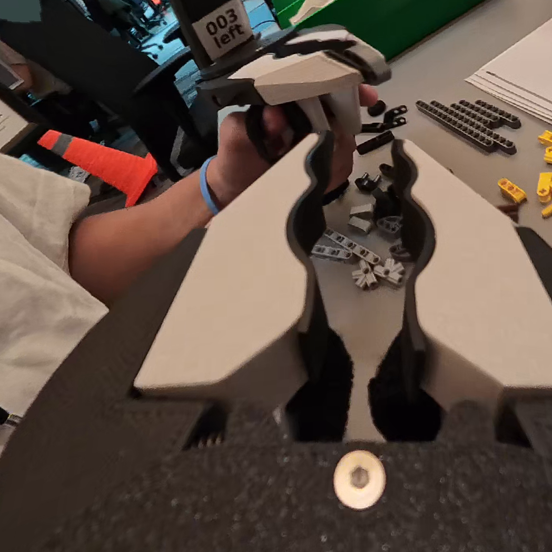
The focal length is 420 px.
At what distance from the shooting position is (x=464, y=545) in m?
0.048

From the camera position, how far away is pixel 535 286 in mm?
73

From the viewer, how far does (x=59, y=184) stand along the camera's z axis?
451mm

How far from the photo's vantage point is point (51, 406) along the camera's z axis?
0.246ft

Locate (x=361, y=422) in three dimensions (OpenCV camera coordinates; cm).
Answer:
(5.3, 7.9, 25.8)

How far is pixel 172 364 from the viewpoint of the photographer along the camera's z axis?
7.6 centimetres

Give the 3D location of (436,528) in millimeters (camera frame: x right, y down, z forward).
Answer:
(18, 26, 50)

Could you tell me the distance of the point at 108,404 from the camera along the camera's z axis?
73mm

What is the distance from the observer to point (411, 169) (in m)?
0.107

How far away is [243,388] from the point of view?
72 mm

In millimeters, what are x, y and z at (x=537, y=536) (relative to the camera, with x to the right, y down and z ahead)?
(28, 27, 47)

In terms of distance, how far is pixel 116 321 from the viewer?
8.4cm
